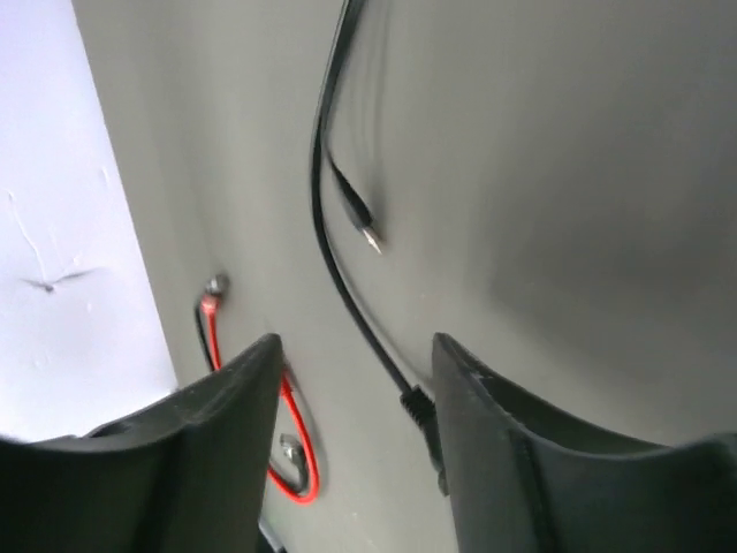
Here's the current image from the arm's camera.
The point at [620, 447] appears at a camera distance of 6.2 centimetres.
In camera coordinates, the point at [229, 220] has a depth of 31.3 centimetres.
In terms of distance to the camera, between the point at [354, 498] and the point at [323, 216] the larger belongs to the point at [354, 498].
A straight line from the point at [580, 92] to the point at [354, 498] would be 28.3 centimetres long.
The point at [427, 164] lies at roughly 15.5 centimetres from the camera.
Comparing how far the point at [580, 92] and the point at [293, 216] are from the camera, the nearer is the point at [580, 92].
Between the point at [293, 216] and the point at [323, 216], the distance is 2.9 centimetres.
